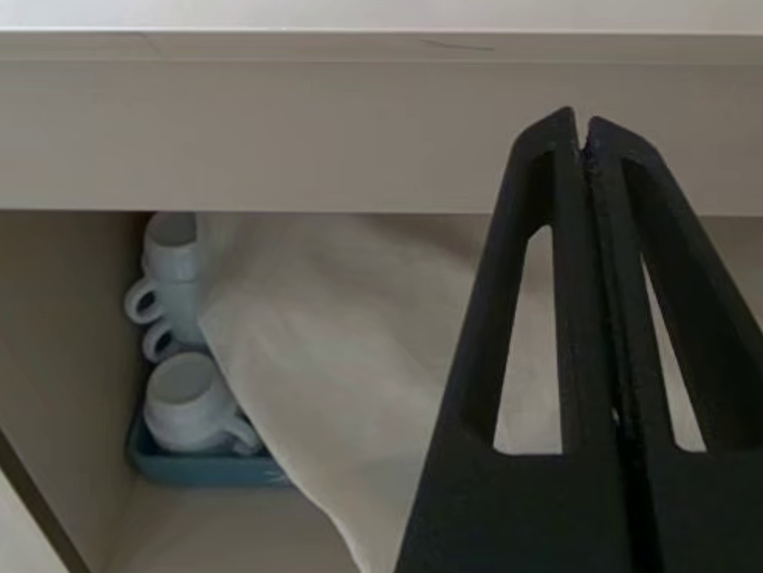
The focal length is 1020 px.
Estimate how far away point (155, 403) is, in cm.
75.7
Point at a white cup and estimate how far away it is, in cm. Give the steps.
Pixel: (194, 417)
Edge pixels: (161, 361), (214, 450)
Size in pixels = sqrt((214 - 161)**2 + (450 - 361)**2) = 104 px
Actual size ~ 7.8 cm
Depth = focal length * actual size / size in pixels = 1020 * 7.8 / 104 = 76.5 cm
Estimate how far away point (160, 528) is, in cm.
76.3
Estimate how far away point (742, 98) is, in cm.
40.0
